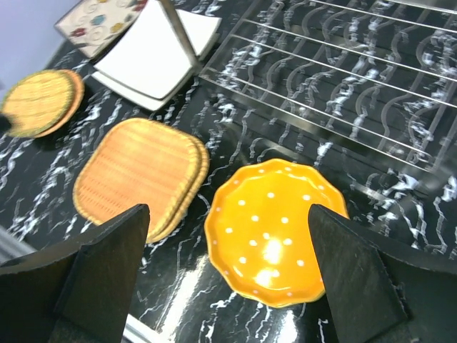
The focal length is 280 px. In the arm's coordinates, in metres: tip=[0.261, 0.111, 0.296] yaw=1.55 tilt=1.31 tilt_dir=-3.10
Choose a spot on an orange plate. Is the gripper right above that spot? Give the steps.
Orange plate: at (260, 249)
Spot straight below the gripper: (277, 266)
Error right in the image ≈ -0.020 m
Error up in the image ≈ 0.024 m
Image right, in the arm's axes = (cos(yaw), sin(yaw)) = (cos(1.55), sin(1.55)) = (0.021, 1.000)
Image up, in the arm's axes = (-sin(yaw), cos(yaw)) = (-1.000, 0.021)
Move = error right × image right + error up × image up = -0.020 × (0.021, 1.000) + 0.024 × (-1.000, 0.021) = (-0.024, -0.019) m
Goal = tip + move = (0.261, 0.111) + (-0.024, -0.019) = (0.237, 0.092) m
Length of the move = √((-0.024)² + (-0.019)²) = 0.031 m
Lined up (within 0.02 m)? 0.031 ≥ 0.02, so no
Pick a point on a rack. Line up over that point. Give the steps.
Rack: at (359, 74)
Spot straight below the gripper: (277, 266)
Error right in the image ≈ 0.165 m
Error up in the image ≈ 0.311 m
Image right, in the arm's axes = (cos(yaw), sin(yaw)) = (cos(1.55), sin(1.55)) = (0.021, 1.000)
Image up, in the arm's axes = (-sin(yaw), cos(yaw)) = (-1.000, 0.021)
Move = error right × image right + error up × image up = 0.165 × (0.021, 1.000) + 0.311 × (-1.000, 0.021) = (-0.308, 0.172) m
Goal = tip + move = (0.261, 0.111) + (-0.308, 0.172) = (-0.047, 0.283) m
Length of the move = √((-0.308)² + 0.172²) = 0.353 m
Already lined up (within 0.02 m)? 0.353 ≥ 0.02, so no
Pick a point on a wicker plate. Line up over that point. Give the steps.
Wicker plate: at (145, 162)
Spot straight below the gripper: (277, 266)
Error right in the image ≈ -0.218 m
Error up in the image ≈ 0.184 m
Image right, in the arm's axes = (cos(yaw), sin(yaw)) = (cos(1.55), sin(1.55)) = (0.021, 1.000)
Image up, in the arm's axes = (-sin(yaw), cos(yaw)) = (-1.000, 0.021)
Move = error right × image right + error up × image up = -0.218 × (0.021, 1.000) + 0.184 × (-1.000, 0.021) = (-0.189, -0.214) m
Goal = tip + move = (0.261, 0.111) + (-0.189, -0.214) = (0.072, -0.103) m
Length of the move = √((-0.189)² + (-0.214)²) = 0.286 m
Already lined up (within 0.02 m)? 0.286 ≥ 0.02, so no
